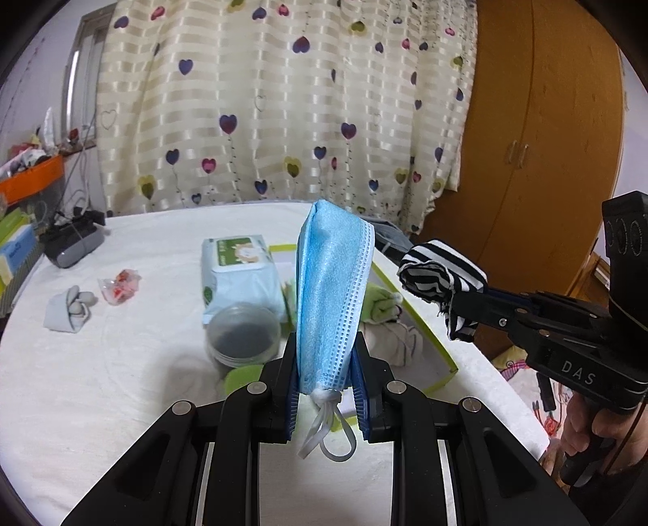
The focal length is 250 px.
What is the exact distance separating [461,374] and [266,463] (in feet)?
0.820

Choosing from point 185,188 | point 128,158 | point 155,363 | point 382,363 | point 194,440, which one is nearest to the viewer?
point 194,440

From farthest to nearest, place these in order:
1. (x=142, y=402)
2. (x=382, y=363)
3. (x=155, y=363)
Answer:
(x=155, y=363), (x=142, y=402), (x=382, y=363)

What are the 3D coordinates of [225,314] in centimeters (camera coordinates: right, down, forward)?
(-9.3, 3.8, 22.4)

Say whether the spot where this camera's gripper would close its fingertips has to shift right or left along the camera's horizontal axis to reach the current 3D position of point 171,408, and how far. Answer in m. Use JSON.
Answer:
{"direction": "left", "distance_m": 0.049}

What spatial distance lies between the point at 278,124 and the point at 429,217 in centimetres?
79.1

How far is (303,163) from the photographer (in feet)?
2.547

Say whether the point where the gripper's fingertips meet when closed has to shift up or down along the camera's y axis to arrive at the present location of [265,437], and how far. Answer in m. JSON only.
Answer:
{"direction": "down", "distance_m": 0.017}

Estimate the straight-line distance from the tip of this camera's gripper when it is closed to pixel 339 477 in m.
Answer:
0.145

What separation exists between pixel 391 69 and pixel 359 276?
949mm

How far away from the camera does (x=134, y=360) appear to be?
211mm

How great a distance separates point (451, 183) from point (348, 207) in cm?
47.6

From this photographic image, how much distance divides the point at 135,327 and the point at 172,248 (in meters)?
0.189

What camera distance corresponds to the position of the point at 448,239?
3.357 ft

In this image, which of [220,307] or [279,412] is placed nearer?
[279,412]

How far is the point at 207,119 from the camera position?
570 mm

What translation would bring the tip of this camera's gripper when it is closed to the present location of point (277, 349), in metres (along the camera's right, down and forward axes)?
(-0.040, 0.032, 0.081)

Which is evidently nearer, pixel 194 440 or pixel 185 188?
pixel 194 440

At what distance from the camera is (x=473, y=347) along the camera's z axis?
30.8 centimetres

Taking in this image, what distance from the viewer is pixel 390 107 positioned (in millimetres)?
750

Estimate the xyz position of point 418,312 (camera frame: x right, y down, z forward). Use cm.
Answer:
(14.5, 5.7, 35.6)

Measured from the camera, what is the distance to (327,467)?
0.556ft

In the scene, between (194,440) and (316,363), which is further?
(316,363)

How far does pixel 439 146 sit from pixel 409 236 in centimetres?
45.3

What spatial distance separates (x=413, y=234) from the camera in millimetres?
1104

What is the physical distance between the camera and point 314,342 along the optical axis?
3.74 inches

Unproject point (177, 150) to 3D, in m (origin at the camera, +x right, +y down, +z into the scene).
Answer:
(-0.409, -0.350, 0.550)
